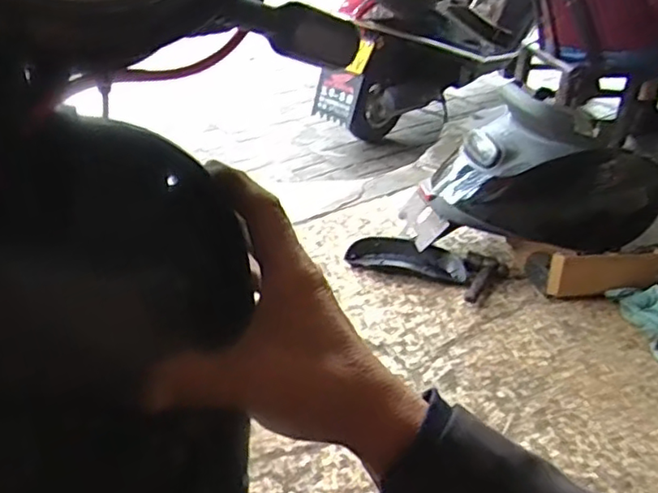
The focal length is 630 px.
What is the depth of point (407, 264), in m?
1.724
